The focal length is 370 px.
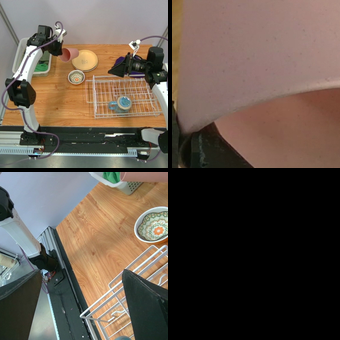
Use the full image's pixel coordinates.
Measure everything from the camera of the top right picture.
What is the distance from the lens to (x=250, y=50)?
107 millimetres

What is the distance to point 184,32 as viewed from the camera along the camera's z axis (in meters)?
0.135

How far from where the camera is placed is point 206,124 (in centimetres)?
10.6

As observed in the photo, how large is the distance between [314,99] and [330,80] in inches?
3.10

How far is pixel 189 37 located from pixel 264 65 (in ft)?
0.125

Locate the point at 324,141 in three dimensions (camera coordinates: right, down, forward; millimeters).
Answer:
(28, 24, 167)

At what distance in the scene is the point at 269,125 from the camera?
173mm

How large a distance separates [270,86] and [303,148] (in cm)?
7.7

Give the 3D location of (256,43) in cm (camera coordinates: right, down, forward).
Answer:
(0.0, -1.2, 10.8)

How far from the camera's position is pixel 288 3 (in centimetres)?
11.4

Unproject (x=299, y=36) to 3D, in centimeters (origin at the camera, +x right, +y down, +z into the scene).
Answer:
(1.2, -1.3, 10.7)

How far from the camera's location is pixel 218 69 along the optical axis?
0.109 m

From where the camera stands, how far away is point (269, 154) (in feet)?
0.546

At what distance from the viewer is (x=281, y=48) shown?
0.105 metres

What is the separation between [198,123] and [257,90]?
0.021 meters

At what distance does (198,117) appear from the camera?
0.106 m
